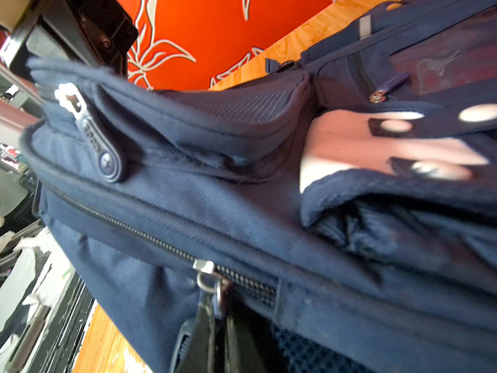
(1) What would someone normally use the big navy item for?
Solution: Carrying belongings
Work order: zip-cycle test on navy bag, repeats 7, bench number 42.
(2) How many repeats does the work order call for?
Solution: 7 repeats
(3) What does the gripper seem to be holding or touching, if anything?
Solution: A zip pull
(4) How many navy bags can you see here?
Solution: There is one navy bag.
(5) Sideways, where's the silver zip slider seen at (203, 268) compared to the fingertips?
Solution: Left 0.5 cm.
